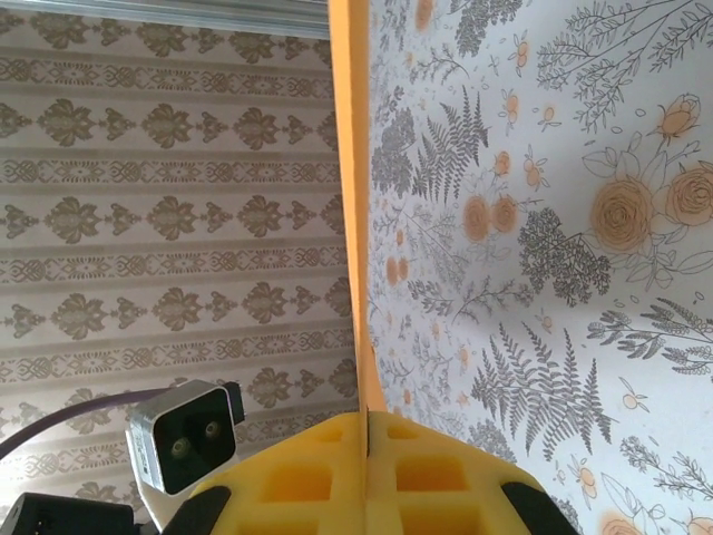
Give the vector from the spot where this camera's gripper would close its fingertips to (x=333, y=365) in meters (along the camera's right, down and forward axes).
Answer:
(-0.046, 0.133, 0.658)

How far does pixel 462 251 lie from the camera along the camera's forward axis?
0.405 m

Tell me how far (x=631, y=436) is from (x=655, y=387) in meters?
0.036

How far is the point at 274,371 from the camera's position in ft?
2.369

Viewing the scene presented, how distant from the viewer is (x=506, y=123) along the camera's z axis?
13.05 inches

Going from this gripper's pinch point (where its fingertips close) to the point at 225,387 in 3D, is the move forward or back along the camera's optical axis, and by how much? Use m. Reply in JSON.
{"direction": "forward", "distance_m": 0.135}

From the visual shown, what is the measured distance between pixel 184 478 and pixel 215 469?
0.68 inches

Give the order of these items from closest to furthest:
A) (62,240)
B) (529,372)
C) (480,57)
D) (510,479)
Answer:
(510,479) < (529,372) < (480,57) < (62,240)

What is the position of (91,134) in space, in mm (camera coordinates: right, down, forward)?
(-399, -198, 641)

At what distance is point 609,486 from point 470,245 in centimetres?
20.7

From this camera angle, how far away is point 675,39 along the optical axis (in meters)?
0.206

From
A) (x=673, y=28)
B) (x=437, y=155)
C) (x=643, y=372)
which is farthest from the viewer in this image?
(x=437, y=155)

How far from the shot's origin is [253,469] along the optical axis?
0.219ft

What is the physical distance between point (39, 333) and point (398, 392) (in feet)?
1.713

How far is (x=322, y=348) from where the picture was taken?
74.6 cm

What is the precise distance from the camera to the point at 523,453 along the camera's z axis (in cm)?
33.6

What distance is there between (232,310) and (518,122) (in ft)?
1.742

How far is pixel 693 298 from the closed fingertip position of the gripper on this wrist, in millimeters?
195

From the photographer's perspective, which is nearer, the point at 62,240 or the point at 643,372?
the point at 643,372

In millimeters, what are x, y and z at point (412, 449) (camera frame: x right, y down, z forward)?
(9, 30, 72)

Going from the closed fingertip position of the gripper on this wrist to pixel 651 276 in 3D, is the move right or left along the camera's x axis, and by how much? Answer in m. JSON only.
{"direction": "right", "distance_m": 0.151}

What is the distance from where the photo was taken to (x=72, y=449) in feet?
2.093

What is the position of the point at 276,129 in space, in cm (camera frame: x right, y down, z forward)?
(-13.8, -22.8, 72.1)

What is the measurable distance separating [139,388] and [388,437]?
0.695 metres

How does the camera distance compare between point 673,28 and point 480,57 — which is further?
point 480,57

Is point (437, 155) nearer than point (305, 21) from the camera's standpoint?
Yes

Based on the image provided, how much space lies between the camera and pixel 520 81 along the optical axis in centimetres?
31.3
